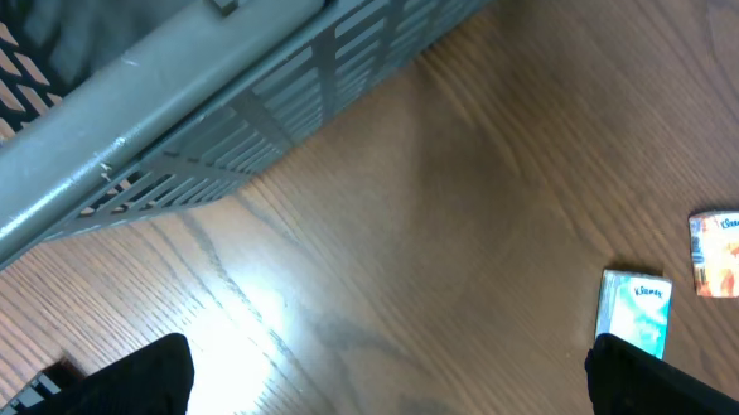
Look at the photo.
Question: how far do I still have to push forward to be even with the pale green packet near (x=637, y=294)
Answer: It's 20.9 cm.

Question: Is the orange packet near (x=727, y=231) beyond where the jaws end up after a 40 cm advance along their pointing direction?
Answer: no

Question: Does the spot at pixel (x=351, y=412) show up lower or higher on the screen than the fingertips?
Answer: The spot at pixel (x=351, y=412) is lower in the picture.

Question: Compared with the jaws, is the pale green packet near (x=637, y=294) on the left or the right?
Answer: Right, that's it.

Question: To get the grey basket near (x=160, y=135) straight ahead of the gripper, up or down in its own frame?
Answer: To aim directly at the grey basket near (x=160, y=135), the end effector must shift, in its own frame, up.

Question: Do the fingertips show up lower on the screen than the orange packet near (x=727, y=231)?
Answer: Yes.

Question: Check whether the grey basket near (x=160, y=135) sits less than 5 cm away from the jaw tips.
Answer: no

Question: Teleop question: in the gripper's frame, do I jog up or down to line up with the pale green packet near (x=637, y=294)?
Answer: The gripper should go down.

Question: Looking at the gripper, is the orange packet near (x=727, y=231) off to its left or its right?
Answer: For the orange packet near (x=727, y=231), it's right.

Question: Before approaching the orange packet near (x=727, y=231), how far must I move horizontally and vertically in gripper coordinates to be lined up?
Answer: It's 29.8 cm to the right and 9.7 cm down.

